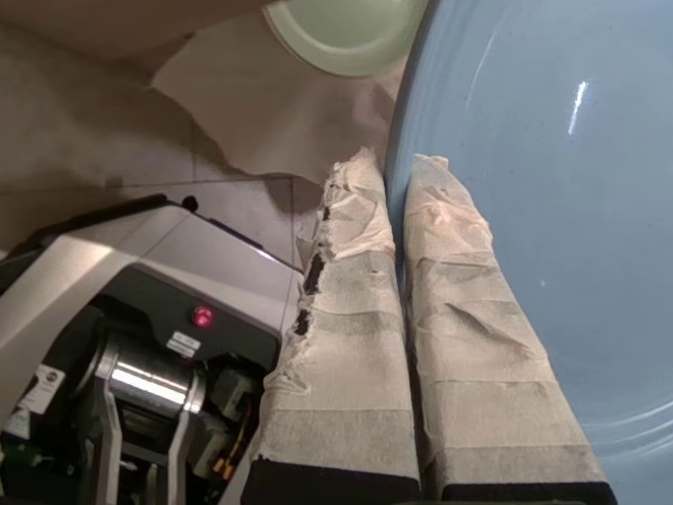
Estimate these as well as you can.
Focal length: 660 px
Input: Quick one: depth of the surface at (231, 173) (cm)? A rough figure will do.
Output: 114 centimeters
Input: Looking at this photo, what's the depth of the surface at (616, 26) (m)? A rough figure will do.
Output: 0.15 meters
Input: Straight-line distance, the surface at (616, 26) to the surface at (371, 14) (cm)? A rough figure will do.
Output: 54 centimeters
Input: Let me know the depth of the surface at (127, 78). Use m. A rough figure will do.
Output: 1.03 meters
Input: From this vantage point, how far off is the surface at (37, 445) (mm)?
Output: 910 millimeters
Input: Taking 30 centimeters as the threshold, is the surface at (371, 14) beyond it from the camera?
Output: Yes
